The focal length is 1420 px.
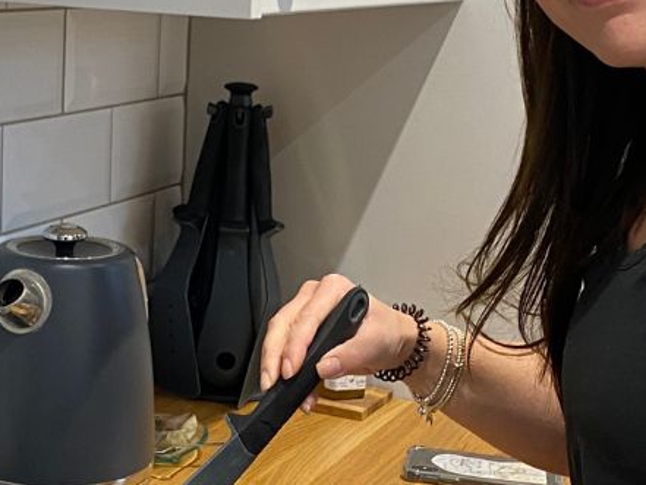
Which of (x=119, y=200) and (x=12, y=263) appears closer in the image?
(x=12, y=263)

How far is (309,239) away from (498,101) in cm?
30

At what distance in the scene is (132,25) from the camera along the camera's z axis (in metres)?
1.65

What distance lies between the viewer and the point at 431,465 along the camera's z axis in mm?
1532

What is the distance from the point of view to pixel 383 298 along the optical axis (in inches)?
69.9

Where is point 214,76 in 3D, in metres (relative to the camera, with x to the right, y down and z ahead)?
(-0.14, -0.21, 1.80)

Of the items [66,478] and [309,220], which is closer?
[66,478]

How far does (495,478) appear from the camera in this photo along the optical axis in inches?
59.3

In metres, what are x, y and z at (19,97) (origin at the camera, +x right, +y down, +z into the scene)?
(-0.32, -0.15, 1.45)

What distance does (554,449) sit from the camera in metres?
1.35

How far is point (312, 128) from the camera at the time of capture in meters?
1.78

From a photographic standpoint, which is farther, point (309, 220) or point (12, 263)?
point (309, 220)

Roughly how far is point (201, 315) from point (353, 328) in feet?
1.79

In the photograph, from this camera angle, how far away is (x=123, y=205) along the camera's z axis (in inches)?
66.9

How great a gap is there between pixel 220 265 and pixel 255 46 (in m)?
0.30

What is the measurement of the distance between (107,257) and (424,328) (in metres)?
0.29

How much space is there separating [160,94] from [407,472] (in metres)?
0.56

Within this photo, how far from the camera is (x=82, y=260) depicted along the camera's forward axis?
4.10 ft

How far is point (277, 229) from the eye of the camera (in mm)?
1718

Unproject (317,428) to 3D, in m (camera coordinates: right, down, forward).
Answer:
(-0.01, 0.21, 1.65)

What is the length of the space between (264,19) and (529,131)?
0.63 m
